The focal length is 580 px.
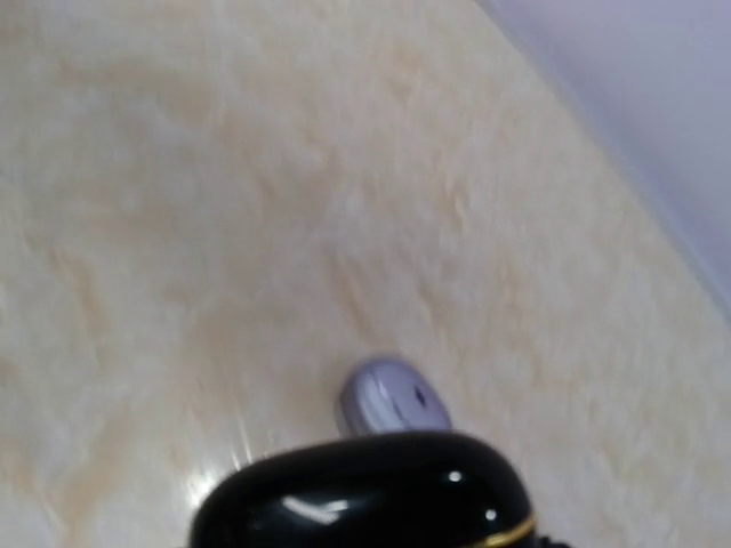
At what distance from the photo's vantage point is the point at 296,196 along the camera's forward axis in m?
0.369

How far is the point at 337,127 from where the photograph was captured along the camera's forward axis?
0.418 m

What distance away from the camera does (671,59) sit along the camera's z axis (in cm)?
48.6

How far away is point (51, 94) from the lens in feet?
1.145

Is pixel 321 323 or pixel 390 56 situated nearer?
pixel 321 323

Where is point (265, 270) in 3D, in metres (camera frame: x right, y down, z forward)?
(-0.054, -0.002, 0.333)

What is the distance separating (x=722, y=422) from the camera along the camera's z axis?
39.2cm

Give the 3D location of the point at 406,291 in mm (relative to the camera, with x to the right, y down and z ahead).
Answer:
(28, 11, 358)

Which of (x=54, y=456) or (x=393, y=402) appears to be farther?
(x=393, y=402)

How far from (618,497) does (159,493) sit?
26.5cm

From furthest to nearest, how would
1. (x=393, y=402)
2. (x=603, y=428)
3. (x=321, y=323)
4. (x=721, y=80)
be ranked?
(x=721, y=80), (x=603, y=428), (x=321, y=323), (x=393, y=402)

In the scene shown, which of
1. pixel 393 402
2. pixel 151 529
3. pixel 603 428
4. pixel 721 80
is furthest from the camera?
pixel 721 80

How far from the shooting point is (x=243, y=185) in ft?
1.183

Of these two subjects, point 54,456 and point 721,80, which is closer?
point 54,456

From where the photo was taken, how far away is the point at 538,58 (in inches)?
23.96

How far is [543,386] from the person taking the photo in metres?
0.354

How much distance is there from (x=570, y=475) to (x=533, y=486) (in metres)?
0.029

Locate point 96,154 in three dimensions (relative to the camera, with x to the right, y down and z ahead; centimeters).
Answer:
(-16.2, -7.3, 33.6)

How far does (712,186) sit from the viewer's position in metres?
0.484

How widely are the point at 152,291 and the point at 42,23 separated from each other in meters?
0.245

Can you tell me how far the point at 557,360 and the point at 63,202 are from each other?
0.321 meters

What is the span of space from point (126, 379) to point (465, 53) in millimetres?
433

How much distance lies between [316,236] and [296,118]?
0.343ft
